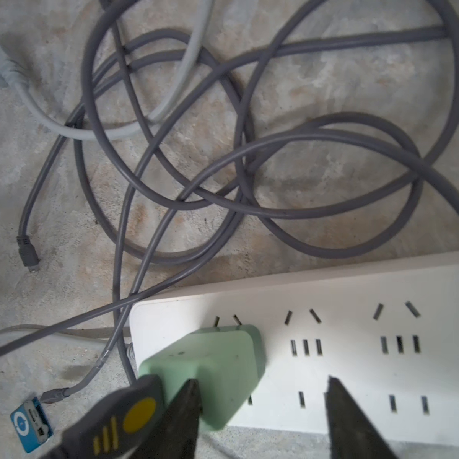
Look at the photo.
Question: Which direction, right or left, in the camera's frame, would you tell someone to slide the white power strip @ (391, 326) so it sits level with the gripper side to side?
Answer: left

Question: Assuming the lens faces north, is the green charger block @ (217, 356) west or east of the white power strip @ (391, 326)?
Answer: west

